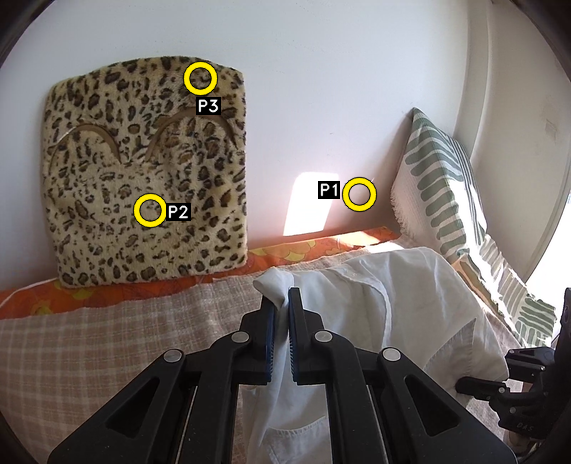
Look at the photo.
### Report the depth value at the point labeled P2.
About 31.0 centimetres from the camera.

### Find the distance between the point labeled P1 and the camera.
Somewhere near 68.4 centimetres.

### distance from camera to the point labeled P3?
It's 25.6 centimetres away.

